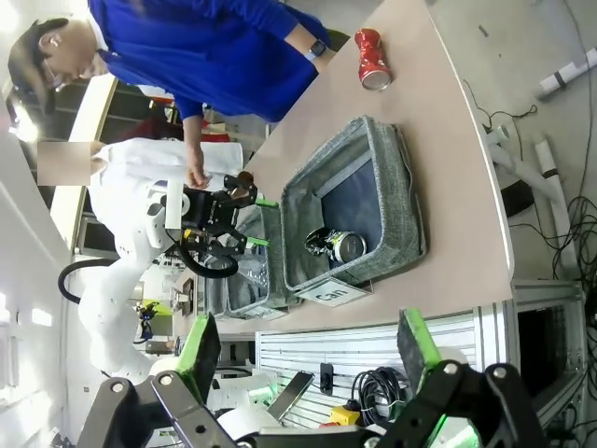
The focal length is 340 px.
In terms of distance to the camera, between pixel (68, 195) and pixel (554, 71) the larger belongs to pixel (68, 195).
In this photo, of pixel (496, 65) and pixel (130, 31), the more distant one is pixel (496, 65).
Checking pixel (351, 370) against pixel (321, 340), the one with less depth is pixel (351, 370).
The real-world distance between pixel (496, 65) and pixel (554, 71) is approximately 28.4 cm.
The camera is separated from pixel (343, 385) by 76.8 cm.
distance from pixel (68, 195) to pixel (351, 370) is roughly 586.6 cm
